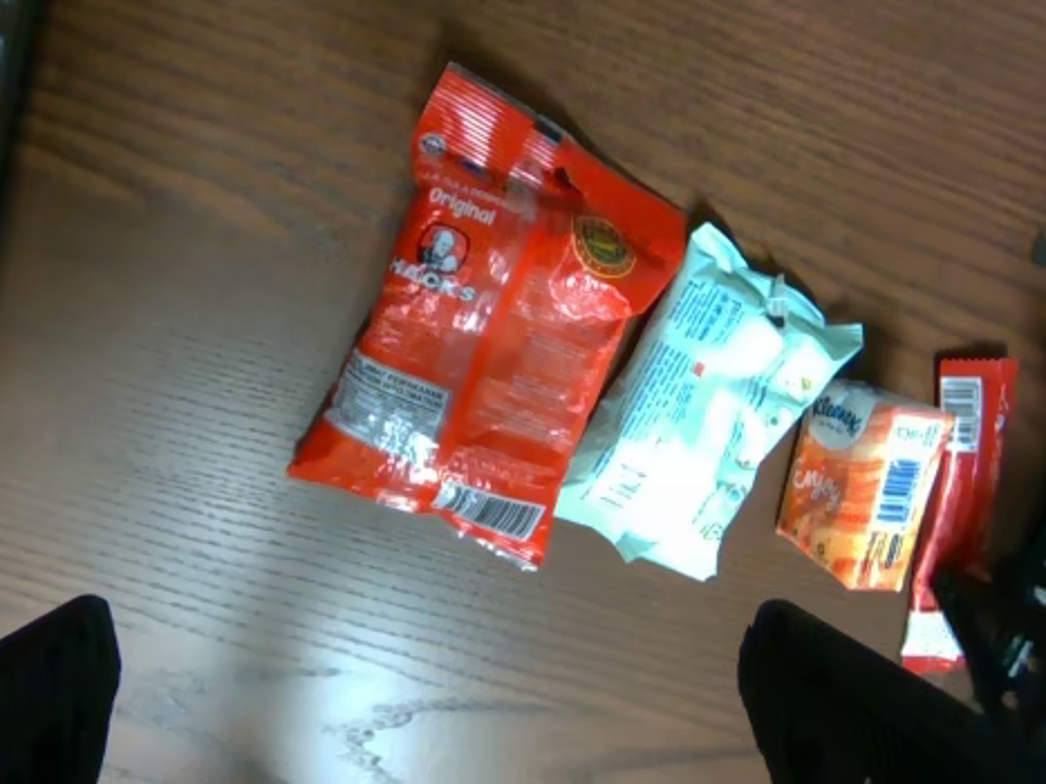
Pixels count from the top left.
Work out how long the small orange box is.

7.4 centimetres

